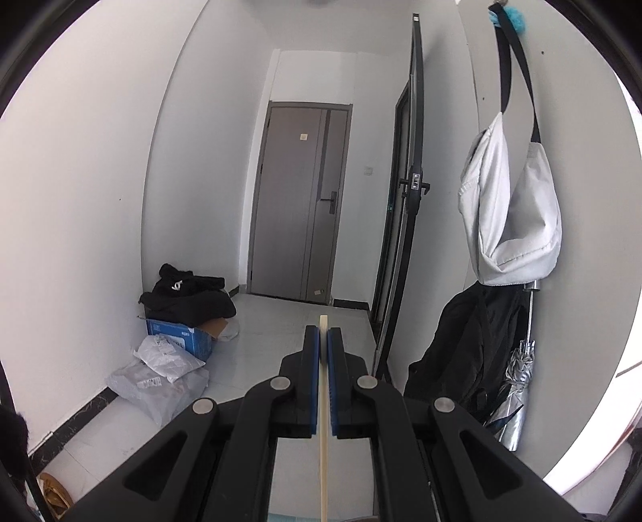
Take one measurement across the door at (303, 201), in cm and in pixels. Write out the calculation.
True size ≈ 84.2 cm
Edge pixels: (254, 196), (340, 206)
Apparent size = sqrt((340 - 254)^2 + (206 - 196)^2) = 87 px
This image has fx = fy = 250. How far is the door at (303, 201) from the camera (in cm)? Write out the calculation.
Distance from the camera = focal length * true size / apparent size = 250 * 84.2 / 87 = 242.0 cm
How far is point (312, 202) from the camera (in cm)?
227.5
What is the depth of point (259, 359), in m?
1.344
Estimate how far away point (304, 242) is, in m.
2.365
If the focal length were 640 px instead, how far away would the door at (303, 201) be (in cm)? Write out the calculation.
Distance from the camera = focal length * true size / apparent size = 640 * 84.2 / 87 = 619.4 cm
